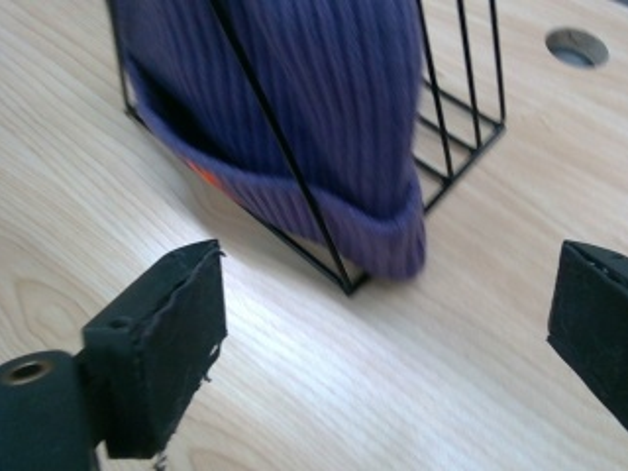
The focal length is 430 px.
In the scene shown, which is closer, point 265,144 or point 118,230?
point 265,144

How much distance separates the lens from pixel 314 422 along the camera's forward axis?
0.619 feet

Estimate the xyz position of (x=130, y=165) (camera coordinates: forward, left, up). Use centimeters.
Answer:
(26.3, 10.9, 4.2)

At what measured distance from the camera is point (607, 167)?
25.5 cm

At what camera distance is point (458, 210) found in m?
0.242

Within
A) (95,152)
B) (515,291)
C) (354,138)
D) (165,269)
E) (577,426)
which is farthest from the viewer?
(95,152)

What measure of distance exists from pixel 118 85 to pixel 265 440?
24.7 centimetres

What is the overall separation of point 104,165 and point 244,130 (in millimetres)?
117

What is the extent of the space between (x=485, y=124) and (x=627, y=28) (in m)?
0.182

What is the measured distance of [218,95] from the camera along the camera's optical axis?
18.3 cm

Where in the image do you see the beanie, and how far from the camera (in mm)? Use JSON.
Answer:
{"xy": [328, 97], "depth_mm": 145}

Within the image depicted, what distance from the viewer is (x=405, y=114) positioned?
14.6 cm

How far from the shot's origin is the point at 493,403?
19.0 centimetres

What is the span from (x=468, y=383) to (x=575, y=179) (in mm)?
150

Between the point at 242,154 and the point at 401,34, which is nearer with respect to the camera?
the point at 401,34

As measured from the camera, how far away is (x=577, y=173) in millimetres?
253

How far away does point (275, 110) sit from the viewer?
6.76 inches

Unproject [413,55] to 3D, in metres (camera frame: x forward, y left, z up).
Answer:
(0.135, -0.032, 0.058)
